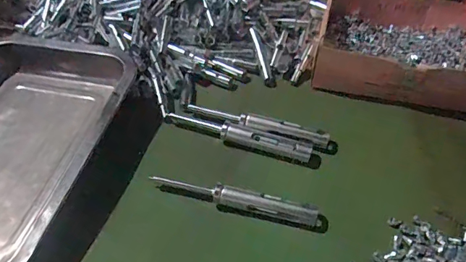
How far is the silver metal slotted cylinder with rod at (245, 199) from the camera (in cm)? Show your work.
Opposite edges: (148, 177), (319, 219)
Physical span ≈ 15.0 cm
Apparent span = √((319 - 148)² + (219 - 177)²) = 176 px
Focal length ≈ 410 px
Distance = focal length × physical span / apparent span = 410 × 15.0 / 176 = 34.9 cm
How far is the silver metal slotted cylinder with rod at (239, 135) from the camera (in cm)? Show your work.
Opposite edges: (166, 114), (311, 155)
Physical span ≈ 14.6 cm
Apparent span = √((311 - 166)² + (155 - 114)²) = 151 px
Distance = focal length × physical span / apparent span = 410 × 14.6 / 151 = 39.6 cm
